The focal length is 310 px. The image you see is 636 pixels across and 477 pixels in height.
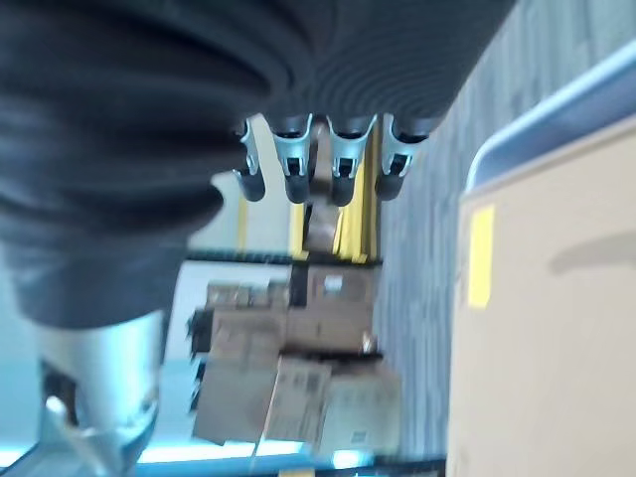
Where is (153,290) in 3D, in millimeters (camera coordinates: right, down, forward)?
(-40, 10, 85)

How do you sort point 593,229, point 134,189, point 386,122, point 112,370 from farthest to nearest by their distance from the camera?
1. point 593,229
2. point 112,370
3. point 386,122
4. point 134,189

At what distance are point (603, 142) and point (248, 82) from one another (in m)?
0.28

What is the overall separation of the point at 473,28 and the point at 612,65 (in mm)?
263

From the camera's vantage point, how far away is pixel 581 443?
0.745 ft

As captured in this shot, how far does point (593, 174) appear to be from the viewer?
0.744ft

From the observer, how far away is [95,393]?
5.01 inches

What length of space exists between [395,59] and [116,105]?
0.06m

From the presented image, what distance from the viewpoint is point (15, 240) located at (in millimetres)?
68

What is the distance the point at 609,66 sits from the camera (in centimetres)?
22.3

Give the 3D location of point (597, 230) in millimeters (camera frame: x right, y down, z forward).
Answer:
(211, -18, 223)

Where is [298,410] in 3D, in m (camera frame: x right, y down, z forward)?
(-0.014, 0.775, 1.572)

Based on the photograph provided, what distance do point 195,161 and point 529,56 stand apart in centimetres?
142.7

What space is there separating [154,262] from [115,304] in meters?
0.02

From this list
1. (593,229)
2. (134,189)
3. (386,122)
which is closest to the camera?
(134,189)

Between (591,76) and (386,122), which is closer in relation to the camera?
(386,122)

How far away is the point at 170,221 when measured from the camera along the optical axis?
69mm

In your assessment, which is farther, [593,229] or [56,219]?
[593,229]

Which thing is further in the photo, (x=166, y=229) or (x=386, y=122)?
(x=386, y=122)

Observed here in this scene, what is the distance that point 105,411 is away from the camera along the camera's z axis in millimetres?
140

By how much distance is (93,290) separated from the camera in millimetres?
76

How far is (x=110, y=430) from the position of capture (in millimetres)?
151

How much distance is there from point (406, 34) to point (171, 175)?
54 mm
